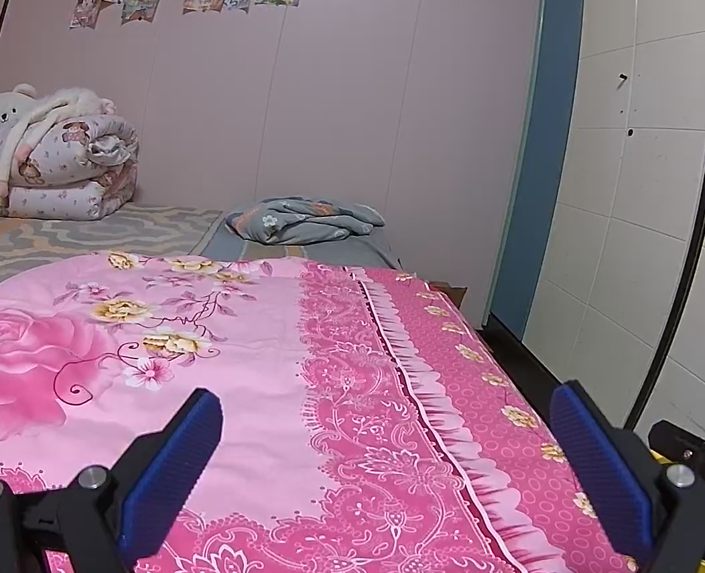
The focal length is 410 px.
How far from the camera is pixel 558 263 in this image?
1.459 meters

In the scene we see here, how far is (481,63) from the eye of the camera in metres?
1.673

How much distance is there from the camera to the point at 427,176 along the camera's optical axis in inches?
72.35

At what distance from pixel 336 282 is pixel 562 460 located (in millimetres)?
578

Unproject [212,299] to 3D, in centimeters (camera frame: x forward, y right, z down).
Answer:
(68.6, -24.4, 2.4)

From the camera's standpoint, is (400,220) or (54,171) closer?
(54,171)

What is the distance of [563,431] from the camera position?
0.098m

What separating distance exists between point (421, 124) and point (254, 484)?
5.747 feet

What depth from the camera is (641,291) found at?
100.5 cm

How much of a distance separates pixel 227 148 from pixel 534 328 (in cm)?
156.0

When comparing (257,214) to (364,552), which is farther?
(257,214)

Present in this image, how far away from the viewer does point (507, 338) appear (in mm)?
1823

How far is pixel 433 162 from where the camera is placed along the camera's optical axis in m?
1.819

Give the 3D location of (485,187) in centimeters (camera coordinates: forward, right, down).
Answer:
(186.9, 63.7, -47.4)

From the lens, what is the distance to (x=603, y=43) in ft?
3.727

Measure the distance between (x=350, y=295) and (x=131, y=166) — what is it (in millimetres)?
1372

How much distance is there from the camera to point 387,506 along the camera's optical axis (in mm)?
304

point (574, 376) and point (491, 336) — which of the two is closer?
point (574, 376)

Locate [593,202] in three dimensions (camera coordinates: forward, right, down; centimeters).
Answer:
(126.0, 85.1, -29.8)

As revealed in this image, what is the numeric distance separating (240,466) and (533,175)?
1.765 meters

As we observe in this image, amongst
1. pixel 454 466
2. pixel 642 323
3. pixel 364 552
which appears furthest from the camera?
pixel 642 323

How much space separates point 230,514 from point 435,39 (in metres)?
1.944

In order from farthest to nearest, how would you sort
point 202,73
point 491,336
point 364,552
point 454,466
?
point 491,336 > point 202,73 > point 454,466 > point 364,552
